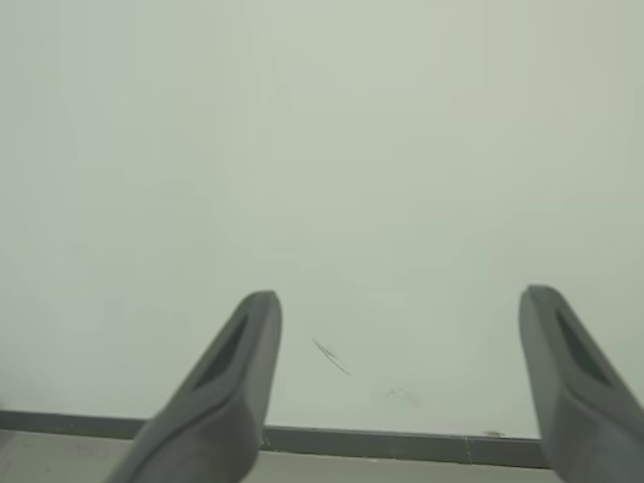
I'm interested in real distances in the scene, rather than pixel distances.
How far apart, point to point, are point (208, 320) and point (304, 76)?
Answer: I get 35.4 centimeters.
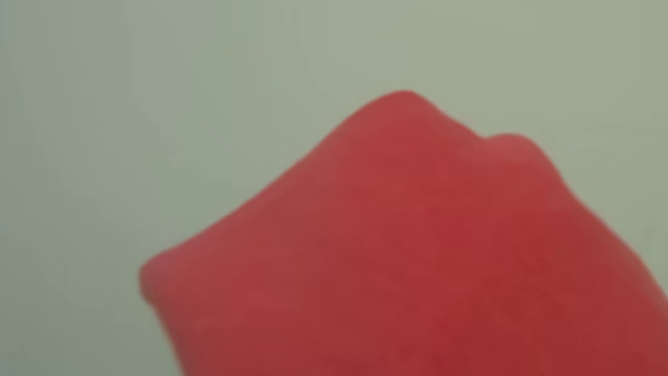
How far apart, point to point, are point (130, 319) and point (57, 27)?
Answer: I get 31.2 centimeters.
